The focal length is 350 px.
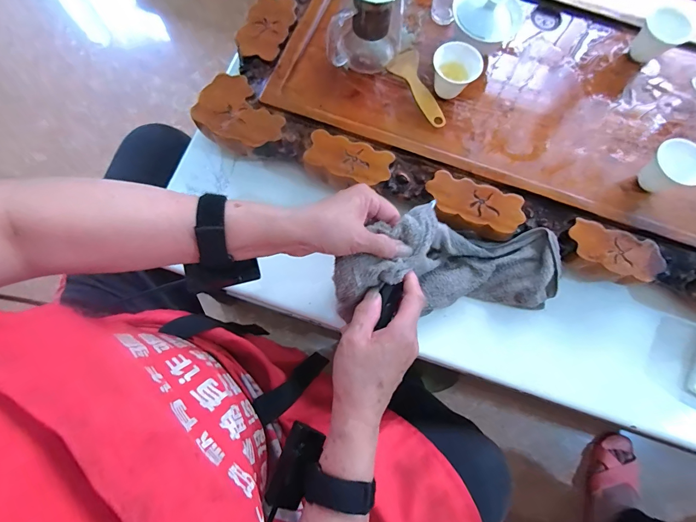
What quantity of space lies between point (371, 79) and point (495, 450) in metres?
0.506

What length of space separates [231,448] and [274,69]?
439 mm

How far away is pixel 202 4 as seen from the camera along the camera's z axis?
3.593ft

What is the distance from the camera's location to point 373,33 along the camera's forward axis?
0.427 m

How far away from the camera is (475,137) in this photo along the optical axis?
45.4cm

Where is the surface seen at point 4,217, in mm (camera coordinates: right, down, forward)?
(-228, -29, 231)

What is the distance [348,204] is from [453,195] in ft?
0.551

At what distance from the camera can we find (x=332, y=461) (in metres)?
0.284

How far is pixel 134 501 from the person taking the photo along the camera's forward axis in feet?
0.537

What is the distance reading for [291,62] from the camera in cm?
46.2

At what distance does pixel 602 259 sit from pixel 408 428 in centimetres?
31.2

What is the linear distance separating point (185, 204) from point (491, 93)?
0.420 metres

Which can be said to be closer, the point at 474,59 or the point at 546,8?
the point at 474,59

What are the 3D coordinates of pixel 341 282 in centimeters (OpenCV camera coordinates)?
(-0.6, 2.1, 34.2)

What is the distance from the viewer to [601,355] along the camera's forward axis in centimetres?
44.6

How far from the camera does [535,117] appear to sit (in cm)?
47.3

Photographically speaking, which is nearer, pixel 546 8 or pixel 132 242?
pixel 132 242

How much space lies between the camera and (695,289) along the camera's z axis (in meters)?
0.424

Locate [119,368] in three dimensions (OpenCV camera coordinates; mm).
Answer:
(-141, 66, 214)

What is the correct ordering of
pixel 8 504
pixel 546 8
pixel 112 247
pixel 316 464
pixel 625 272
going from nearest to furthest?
pixel 8 504
pixel 112 247
pixel 316 464
pixel 625 272
pixel 546 8

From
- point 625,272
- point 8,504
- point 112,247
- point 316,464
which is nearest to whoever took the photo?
point 8,504

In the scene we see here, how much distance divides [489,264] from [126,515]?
0.395 m

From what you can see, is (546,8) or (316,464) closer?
(316,464)
